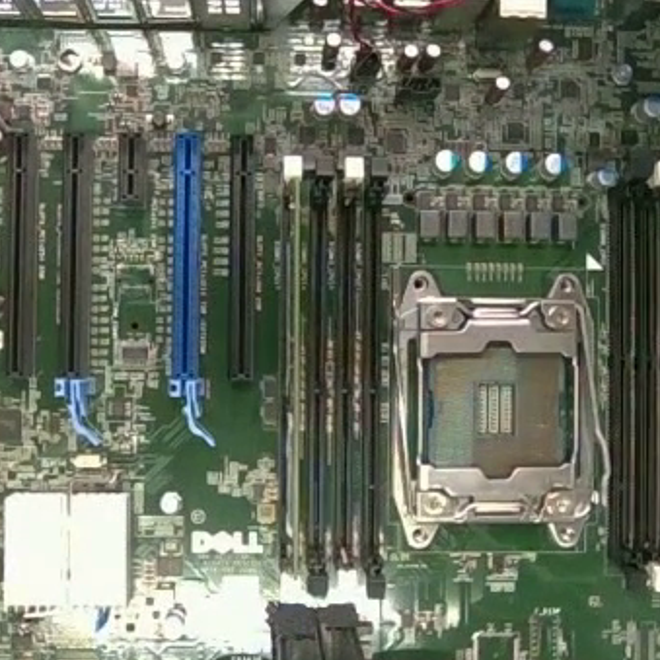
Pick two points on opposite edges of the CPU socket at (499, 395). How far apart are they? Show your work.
Real size ≈ 8.3 cm
Opposite edges: (499, 298), (499, 522)
Size in pixels = 522 - 298 = 224 px
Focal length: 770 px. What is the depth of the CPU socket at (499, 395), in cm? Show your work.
Distance = focal length · real size / size in pixels = 770 · 8.3 / 224 = 28.5 cm
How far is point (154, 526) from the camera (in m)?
0.28
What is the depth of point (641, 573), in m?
0.27
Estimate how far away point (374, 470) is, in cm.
28.6
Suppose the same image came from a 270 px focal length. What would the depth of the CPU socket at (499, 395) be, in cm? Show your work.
Distance = focal length · real size / size in pixels = 270 · 8.3 / 224 = 10.0 cm
